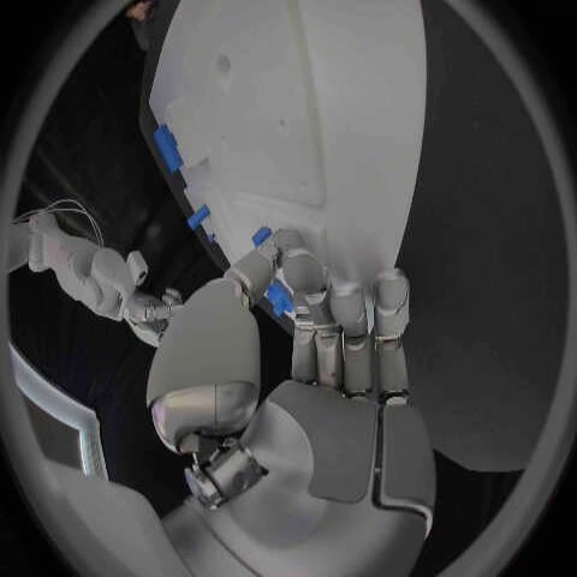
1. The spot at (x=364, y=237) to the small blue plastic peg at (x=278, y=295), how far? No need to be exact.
161 millimeters
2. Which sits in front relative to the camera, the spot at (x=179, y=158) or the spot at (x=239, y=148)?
The spot at (x=239, y=148)
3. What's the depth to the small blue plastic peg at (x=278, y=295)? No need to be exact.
238 millimeters
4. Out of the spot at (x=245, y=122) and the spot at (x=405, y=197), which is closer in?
The spot at (x=405, y=197)
